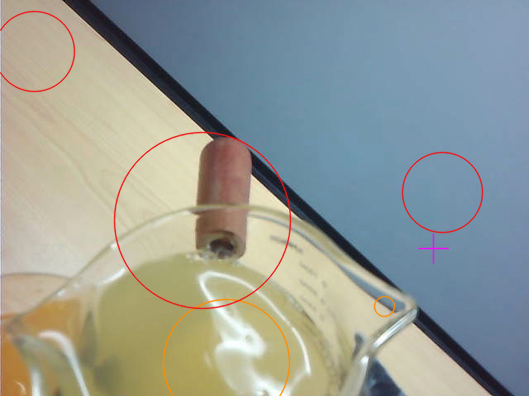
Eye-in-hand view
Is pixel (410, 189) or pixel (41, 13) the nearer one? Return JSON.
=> {"estimate": "pixel (41, 13)"}
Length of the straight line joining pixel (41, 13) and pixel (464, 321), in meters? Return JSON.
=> {"estimate_m": 2.02}
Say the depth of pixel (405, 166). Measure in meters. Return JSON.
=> {"estimate_m": 1.60}
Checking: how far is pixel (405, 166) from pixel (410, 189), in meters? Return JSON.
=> {"estimate_m": 0.11}
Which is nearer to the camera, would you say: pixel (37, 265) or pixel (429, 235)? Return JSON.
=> {"estimate": "pixel (37, 265)"}
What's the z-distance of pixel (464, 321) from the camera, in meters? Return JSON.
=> {"estimate_m": 1.84}
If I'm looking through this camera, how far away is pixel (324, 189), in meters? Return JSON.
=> {"estimate_m": 1.83}
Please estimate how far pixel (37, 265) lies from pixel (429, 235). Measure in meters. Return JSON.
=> {"estimate_m": 1.67}
